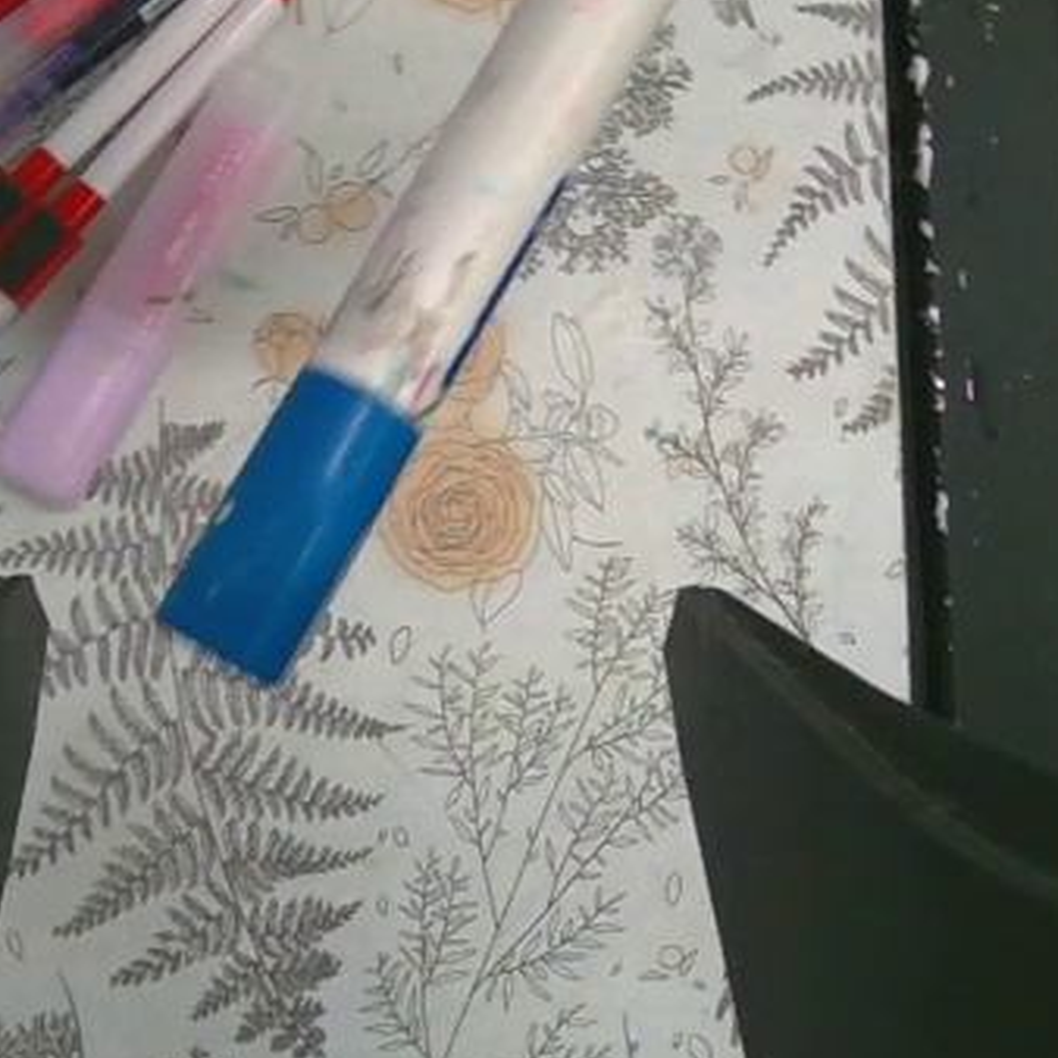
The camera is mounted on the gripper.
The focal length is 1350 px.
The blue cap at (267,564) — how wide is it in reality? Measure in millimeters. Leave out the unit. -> 14
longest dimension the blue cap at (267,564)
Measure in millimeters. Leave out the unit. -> 30
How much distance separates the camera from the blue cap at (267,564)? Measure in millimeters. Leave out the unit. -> 132
